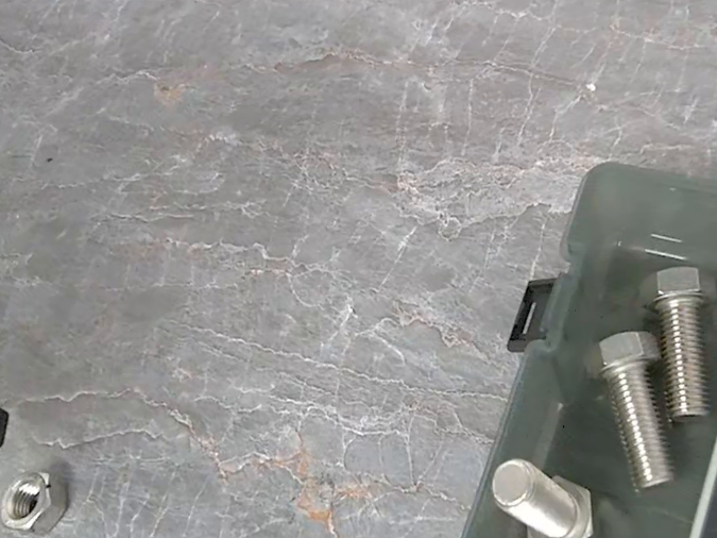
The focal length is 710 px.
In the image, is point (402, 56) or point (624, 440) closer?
point (624, 440)

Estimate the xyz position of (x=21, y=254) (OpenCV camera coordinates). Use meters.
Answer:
(-0.187, -0.006, 0.434)

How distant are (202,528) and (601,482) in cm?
16.7

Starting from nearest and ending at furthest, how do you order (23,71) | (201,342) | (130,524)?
(130,524)
(201,342)
(23,71)

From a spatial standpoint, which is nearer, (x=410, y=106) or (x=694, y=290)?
(x=694, y=290)

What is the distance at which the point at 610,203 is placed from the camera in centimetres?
26.0

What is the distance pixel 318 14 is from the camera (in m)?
0.427

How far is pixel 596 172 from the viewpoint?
25.3 centimetres

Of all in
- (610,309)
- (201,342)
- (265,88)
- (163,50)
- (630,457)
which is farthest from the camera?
(163,50)

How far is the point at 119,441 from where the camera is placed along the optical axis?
0.347 m

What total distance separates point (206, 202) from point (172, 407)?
106 mm

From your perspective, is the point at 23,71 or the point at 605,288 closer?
the point at 605,288

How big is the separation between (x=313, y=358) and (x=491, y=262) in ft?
0.290

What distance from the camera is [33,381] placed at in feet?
1.264

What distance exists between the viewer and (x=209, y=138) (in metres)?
0.416

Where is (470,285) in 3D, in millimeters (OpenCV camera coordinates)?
(50, 7, 308)

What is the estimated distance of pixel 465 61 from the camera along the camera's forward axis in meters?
0.368

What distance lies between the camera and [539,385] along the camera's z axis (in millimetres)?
237

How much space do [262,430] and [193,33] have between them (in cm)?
25.3

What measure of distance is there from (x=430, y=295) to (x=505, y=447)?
0.096 metres

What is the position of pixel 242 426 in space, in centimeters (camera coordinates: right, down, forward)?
(-4.9, 6.6, 32.2)

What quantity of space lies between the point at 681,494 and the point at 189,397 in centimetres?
21.8

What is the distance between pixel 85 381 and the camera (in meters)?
0.371
